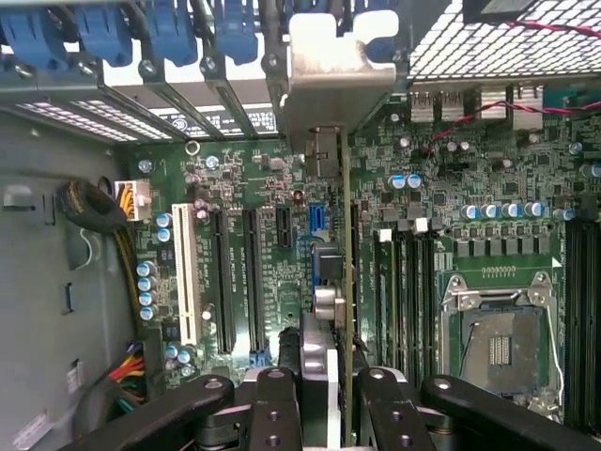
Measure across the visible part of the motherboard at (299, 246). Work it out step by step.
Real span ≈ 27.7 cm
Edge pixels: (136, 235), (569, 266)
Span in the image = √((569 − 136)² + (266 − 235)²) = 434 px
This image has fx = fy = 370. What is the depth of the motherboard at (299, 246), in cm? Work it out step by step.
Depth = focal length × real span ÷ span in the image = 370 × 27.7 ÷ 434 = 23.6 cm
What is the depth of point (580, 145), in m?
0.228
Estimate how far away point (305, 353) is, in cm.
11.6
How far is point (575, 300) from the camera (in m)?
0.235
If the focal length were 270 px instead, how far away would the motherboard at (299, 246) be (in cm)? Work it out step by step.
Depth = focal length × real span ÷ span in the image = 270 × 27.7 ÷ 434 = 17.2 cm
